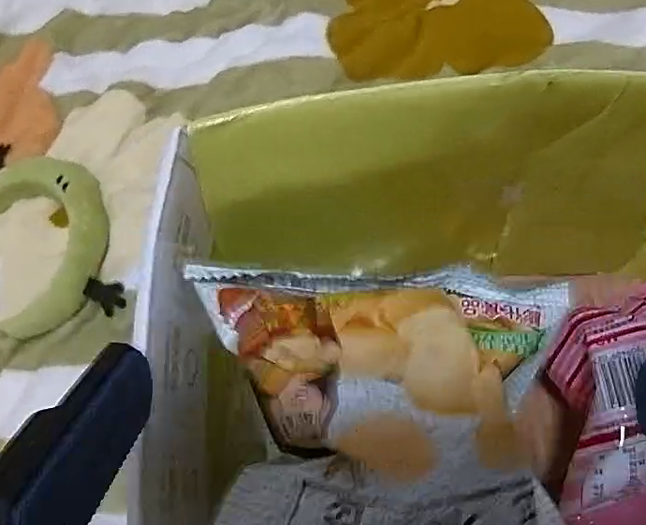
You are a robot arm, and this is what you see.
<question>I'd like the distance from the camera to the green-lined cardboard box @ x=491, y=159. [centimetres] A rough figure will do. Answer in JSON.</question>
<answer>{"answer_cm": 20}</answer>
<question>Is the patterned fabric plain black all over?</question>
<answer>No, it isn't.</answer>
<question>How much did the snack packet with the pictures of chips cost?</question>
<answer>The photo can't tell me that.</answer>
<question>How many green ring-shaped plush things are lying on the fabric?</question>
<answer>Just one.</answer>
